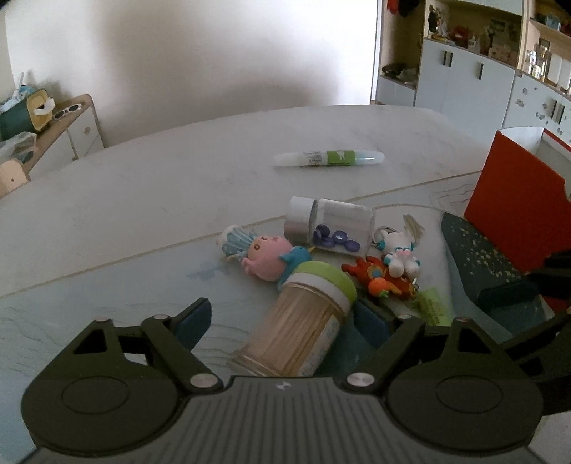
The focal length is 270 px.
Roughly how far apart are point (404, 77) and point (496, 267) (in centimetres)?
285.2

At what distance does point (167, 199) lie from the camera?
27.8 centimetres

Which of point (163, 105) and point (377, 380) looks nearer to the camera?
point (377, 380)

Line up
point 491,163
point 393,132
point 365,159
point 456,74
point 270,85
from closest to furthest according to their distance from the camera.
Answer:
point 491,163 → point 365,159 → point 393,132 → point 270,85 → point 456,74

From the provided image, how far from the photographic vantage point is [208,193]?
0.282 meters

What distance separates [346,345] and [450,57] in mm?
2492

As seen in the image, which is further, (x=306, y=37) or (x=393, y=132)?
(x=306, y=37)

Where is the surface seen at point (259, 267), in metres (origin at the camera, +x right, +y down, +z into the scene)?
(-0.017, 0.022, 0.181)

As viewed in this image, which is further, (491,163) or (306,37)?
(306,37)

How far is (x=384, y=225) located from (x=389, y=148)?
182mm

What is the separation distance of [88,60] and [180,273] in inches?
41.46

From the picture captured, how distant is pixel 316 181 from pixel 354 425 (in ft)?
0.888

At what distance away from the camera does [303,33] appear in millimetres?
871

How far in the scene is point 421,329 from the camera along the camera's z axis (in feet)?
0.269

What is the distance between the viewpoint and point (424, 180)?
0.301 meters

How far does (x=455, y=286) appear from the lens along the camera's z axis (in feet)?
0.617

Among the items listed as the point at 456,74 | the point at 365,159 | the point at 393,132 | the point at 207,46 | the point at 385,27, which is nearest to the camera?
the point at 365,159

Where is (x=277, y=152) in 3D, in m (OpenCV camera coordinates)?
(-0.008, -0.112, 0.344)

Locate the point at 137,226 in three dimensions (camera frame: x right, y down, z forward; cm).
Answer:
(-15.3, -1.1, 24.8)

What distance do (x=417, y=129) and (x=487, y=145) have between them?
0.623 feet

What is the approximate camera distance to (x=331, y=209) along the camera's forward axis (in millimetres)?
209

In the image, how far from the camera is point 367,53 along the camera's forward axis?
1.005 m

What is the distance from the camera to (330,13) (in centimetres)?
82.6
